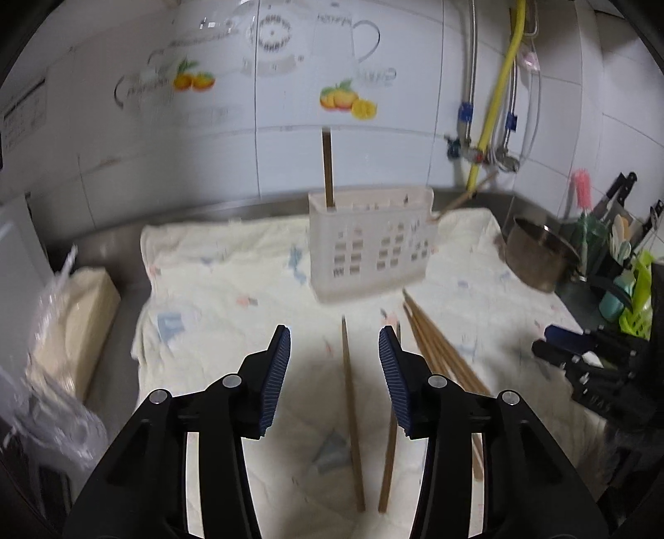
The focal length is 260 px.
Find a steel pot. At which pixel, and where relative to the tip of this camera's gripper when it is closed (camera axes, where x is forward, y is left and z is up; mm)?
[540, 257], offset (231, -381, 54)

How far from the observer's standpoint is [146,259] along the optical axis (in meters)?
0.338

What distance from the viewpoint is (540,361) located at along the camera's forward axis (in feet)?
0.861

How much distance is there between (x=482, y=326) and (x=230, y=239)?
40.3 cm

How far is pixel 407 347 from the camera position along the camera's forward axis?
30.2cm

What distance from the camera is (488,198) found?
1.736 feet

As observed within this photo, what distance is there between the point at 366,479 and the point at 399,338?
17.9 cm

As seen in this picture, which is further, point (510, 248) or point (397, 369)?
point (510, 248)

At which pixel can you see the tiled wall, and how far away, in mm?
(291, 137), 360 mm

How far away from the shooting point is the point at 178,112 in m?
0.274

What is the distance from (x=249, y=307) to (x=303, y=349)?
10.3 centimetres

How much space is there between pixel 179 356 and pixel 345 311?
23.1 cm

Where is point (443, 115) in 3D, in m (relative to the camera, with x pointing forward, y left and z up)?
(0.402, -0.213, 0.297)

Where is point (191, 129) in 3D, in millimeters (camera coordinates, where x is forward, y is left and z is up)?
(298, 215, 207)

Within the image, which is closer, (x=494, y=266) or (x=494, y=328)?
(x=494, y=328)

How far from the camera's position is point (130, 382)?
22.6cm

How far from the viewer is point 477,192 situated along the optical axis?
20.09 inches

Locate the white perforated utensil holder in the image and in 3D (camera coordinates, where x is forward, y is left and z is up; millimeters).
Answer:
(369, 245), at (322, -45, 29)

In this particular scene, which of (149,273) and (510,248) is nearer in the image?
(149,273)

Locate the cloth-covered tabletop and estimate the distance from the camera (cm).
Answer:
(199, 299), 34.0 cm

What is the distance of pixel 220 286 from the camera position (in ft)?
1.199
